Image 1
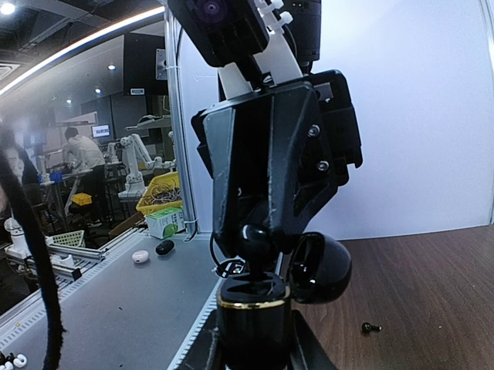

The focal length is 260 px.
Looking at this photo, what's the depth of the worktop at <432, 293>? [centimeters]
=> 38.4 centimetres
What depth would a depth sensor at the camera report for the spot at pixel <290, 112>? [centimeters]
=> 11.7 centimetres
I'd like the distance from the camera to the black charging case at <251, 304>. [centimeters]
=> 6.2 centimetres
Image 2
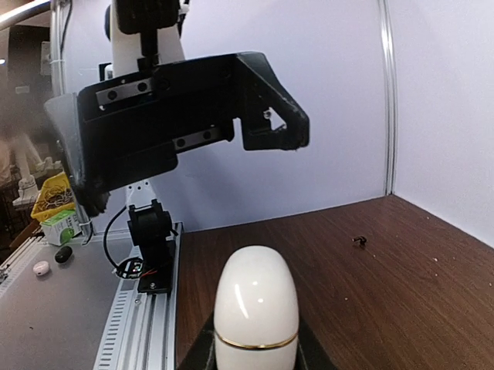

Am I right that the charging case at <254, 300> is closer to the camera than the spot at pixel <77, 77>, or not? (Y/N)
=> Y
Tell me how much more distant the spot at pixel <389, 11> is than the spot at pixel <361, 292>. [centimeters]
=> 26.3 centimetres
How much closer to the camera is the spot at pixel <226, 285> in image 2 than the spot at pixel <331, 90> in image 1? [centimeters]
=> 6.7 centimetres
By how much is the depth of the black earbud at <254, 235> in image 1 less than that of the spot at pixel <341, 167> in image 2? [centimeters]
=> 72.1 centimetres
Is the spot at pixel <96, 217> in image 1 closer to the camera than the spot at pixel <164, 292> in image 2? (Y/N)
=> N
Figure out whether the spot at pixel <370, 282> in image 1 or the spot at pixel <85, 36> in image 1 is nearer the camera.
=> the spot at pixel <370, 282> in image 1
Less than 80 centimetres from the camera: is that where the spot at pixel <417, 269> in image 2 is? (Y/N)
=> Y
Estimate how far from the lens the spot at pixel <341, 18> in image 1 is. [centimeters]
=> 59.6 centimetres
